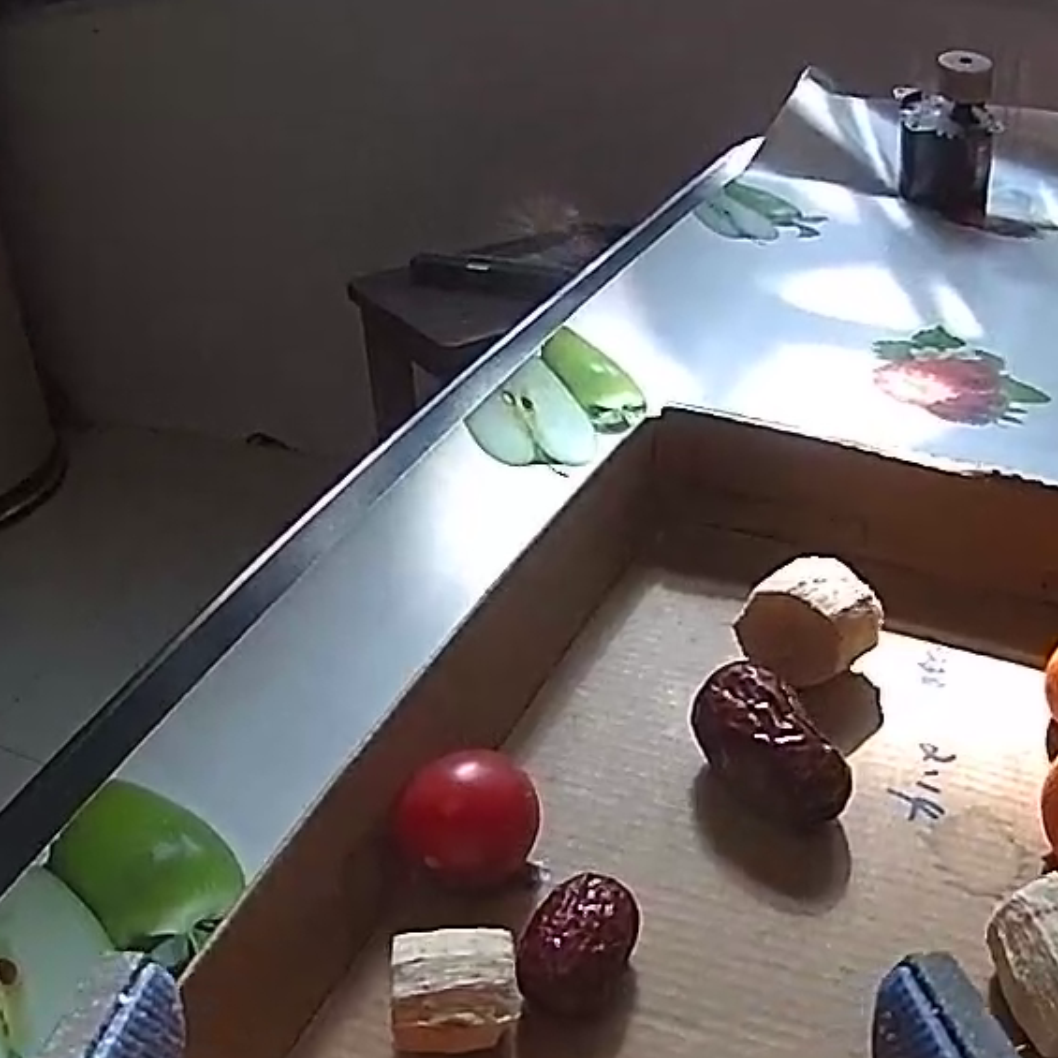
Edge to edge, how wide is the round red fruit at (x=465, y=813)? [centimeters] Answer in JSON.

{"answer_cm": 3.0}

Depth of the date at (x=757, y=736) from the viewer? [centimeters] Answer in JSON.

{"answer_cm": 25.4}

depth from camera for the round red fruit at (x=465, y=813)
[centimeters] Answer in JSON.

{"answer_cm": 24.1}

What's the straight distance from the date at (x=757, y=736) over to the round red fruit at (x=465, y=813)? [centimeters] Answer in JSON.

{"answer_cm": 6.8}

